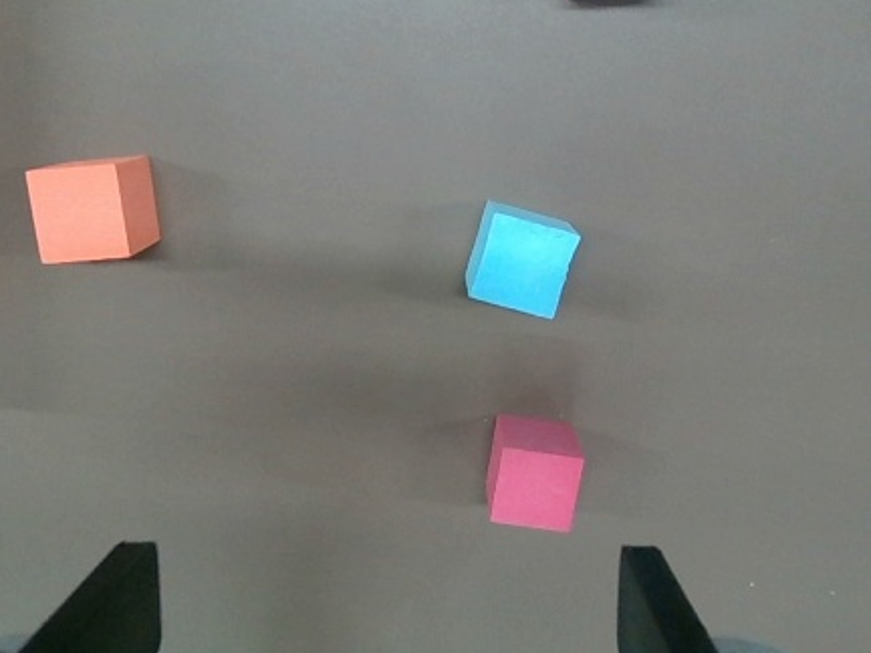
If the aim is to nudge the red cube at pixel (533, 472) so it ends up further from the orange cube at pixel (95, 208), should the gripper contact the red cube at pixel (533, 472) on its left or right side from the camera's perspective? Left.
With the photo rotated by two full turns, is the orange cube at pixel (95, 208) to the right or left of the red cube at pixel (533, 472)? Left.
Viewed upside down, would the red cube at pixel (533, 472) look higher in the photo than the orange cube at pixel (95, 208)? Yes.
